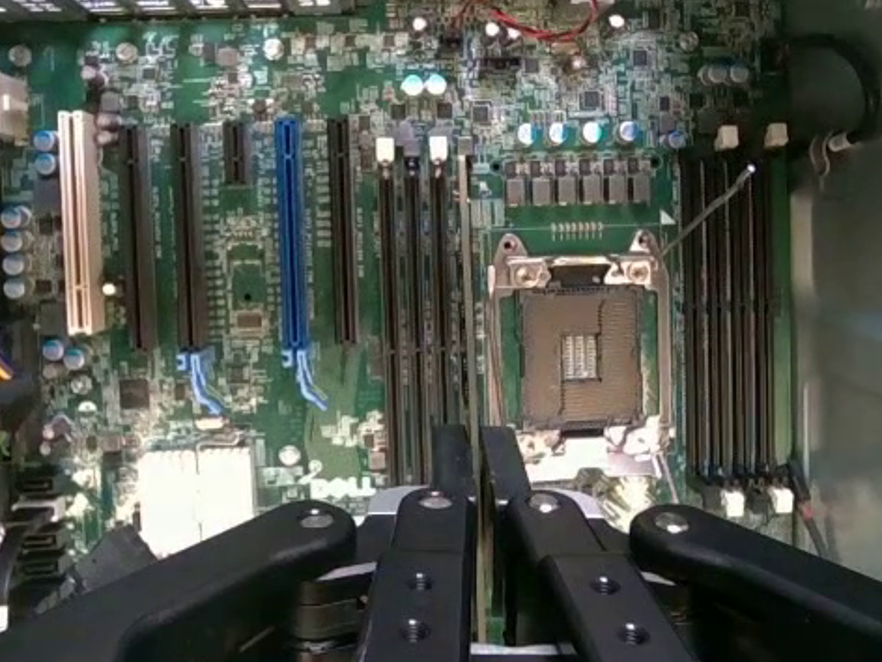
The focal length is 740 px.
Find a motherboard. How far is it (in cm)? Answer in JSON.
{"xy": [307, 240], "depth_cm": 30.2}
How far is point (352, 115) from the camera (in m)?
0.301
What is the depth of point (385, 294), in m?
0.301
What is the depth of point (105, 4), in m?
0.279
